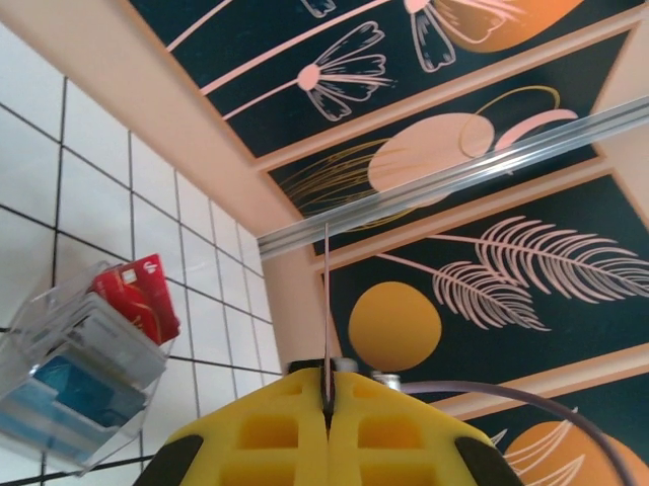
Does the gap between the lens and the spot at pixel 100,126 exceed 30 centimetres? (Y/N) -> Y
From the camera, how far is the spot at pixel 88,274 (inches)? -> 11.9 inches
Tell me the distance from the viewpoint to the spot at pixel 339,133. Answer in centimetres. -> 66.2 centimetres
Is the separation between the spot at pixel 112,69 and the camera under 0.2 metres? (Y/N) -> N
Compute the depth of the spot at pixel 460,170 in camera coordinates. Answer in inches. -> 33.3 inches
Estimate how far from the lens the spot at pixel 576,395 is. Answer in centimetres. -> 67.3 centimetres
